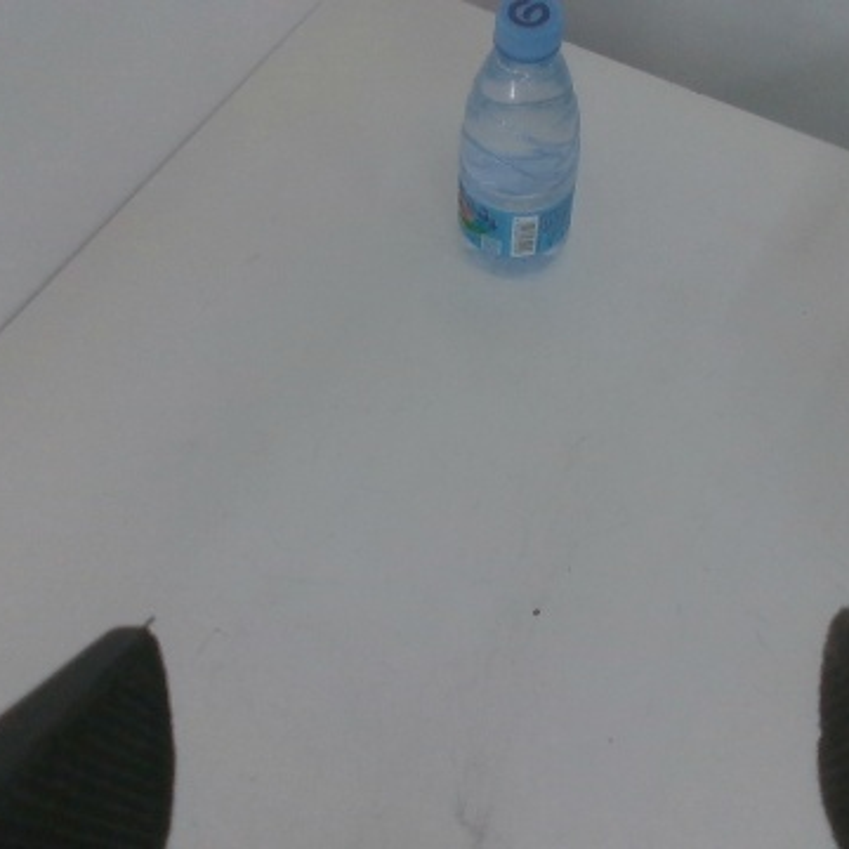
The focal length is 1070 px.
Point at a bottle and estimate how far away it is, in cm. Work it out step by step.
Position in the image: (517, 163)
Edge pixels: (463, 136), (578, 136)
Size in the image = 578 − 463 = 115 px
Real size ≈ 5.9 cm
Depth = focal length × real size / size in the image = 1070 × 5.9 / 115 = 54.9 cm
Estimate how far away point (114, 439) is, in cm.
58.8
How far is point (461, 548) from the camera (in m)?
0.542
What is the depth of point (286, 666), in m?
0.519
